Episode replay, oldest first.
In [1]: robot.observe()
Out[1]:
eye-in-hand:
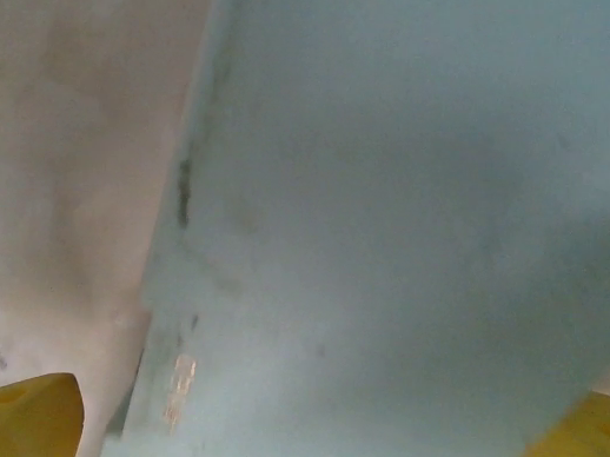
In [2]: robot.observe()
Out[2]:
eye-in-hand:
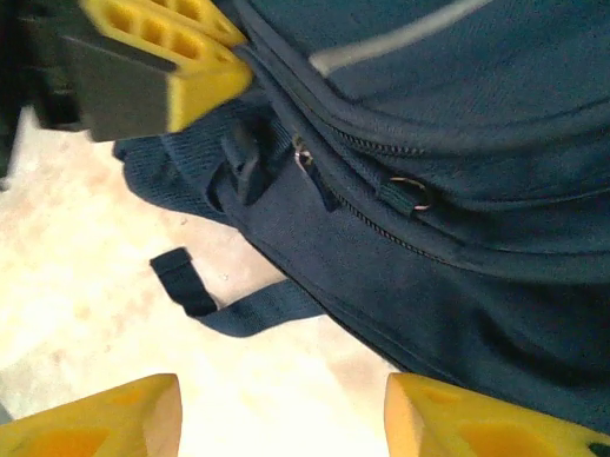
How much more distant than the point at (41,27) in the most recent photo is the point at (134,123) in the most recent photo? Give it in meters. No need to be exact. 0.04 m.
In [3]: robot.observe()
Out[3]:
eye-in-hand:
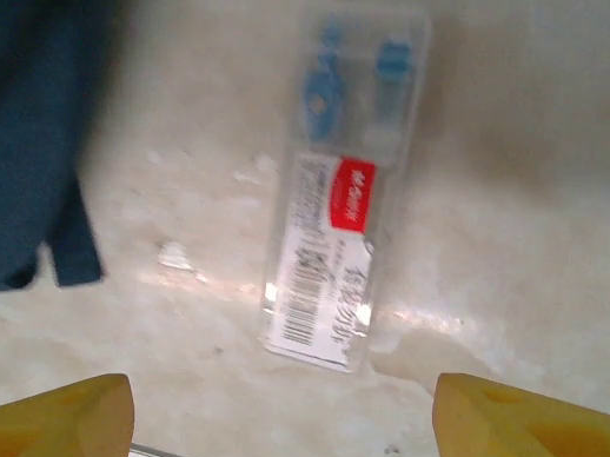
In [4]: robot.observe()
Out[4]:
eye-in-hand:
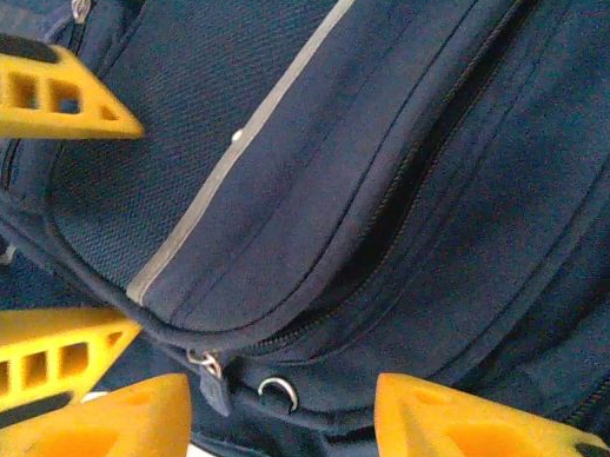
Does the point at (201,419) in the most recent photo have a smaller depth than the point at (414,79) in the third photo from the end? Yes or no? No.
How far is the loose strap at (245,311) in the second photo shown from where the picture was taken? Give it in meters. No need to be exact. 0.28 m.
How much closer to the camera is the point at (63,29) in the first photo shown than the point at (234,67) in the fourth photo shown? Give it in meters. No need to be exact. 0.08 m.
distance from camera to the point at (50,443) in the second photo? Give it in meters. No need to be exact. 0.07 m.
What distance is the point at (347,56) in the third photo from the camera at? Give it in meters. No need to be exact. 0.16 m.
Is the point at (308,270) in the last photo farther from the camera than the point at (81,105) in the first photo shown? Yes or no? Yes.
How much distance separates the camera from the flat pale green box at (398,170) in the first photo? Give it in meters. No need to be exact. 0.07 m.
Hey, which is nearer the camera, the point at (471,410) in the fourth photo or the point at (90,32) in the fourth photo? The point at (471,410) in the fourth photo.
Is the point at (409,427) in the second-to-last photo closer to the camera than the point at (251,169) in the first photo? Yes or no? No.
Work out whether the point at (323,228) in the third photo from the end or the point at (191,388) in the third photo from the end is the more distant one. The point at (191,388) in the third photo from the end.
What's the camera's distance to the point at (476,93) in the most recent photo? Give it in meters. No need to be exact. 0.12 m.
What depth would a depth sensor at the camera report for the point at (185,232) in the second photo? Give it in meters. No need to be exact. 0.33 m.
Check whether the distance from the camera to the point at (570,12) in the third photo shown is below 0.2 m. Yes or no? Yes.
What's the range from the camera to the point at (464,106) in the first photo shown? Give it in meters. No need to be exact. 0.07 m.
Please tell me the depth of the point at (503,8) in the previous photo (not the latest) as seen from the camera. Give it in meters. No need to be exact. 0.14 m.
